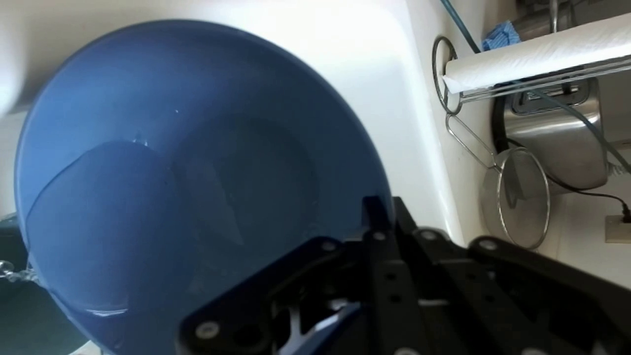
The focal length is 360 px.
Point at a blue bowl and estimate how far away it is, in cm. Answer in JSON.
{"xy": [198, 159], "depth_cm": 20.6}
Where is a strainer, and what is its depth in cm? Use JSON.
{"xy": [515, 190], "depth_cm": 84.6}
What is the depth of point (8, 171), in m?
0.22
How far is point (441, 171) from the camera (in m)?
0.53
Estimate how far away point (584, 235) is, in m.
0.85
